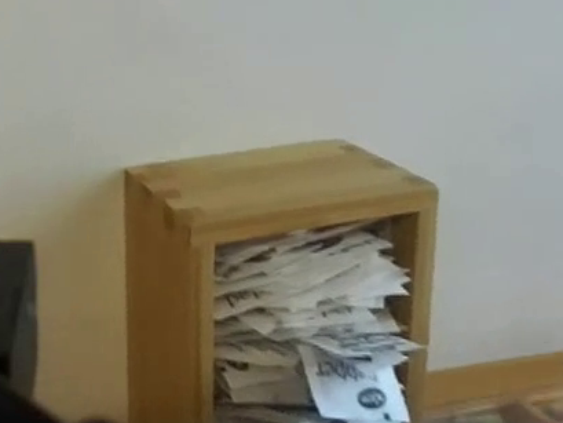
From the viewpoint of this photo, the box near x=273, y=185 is 34.3 centimetres away.
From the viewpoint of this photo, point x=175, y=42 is 34.6 centimetres away.
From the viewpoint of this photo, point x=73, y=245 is 35.5 centimetres away.
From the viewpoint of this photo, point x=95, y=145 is 34.6 centimetres away.
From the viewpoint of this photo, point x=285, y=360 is 33.7 centimetres away.
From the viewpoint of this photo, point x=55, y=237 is 35.1 centimetres away.
